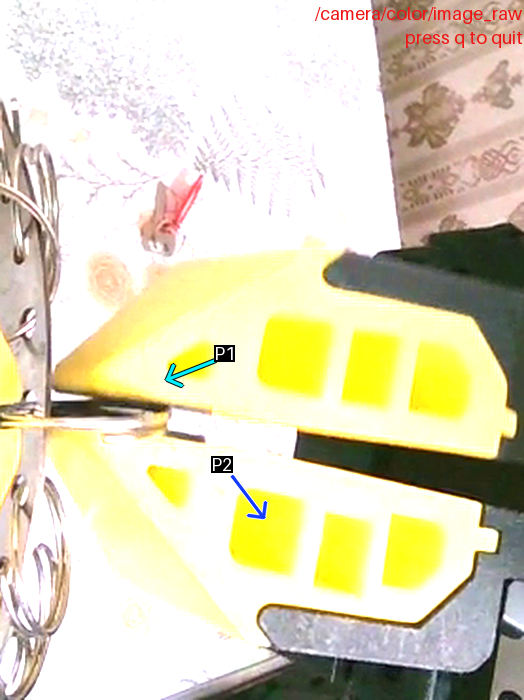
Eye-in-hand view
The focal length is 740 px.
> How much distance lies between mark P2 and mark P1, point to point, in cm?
about 2.5 cm
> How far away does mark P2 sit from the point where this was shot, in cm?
about 10.3 cm
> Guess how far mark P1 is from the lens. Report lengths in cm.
about 9.3 cm
